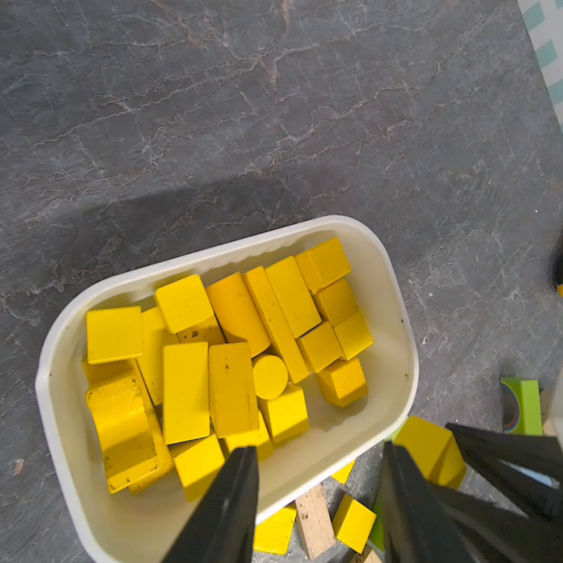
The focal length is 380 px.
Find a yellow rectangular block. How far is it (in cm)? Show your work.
Pixel: (184, 357)
Edges: (164, 393), (208, 392)
Apparent span = sqrt((208 - 164)^2 + (393 - 392)^2) = 44 px
Actual span: about 2.9 cm
Distance = focal length * actual span / apparent span = 380 * 2.9 / 44 = 25.0 cm
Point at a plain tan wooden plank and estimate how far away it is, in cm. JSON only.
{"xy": [313, 515], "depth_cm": 30.6}
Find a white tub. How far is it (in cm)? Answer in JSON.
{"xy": [127, 527], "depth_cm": 22.9}
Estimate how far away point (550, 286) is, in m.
0.507
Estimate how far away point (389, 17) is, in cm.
44.9
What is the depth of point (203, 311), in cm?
26.0
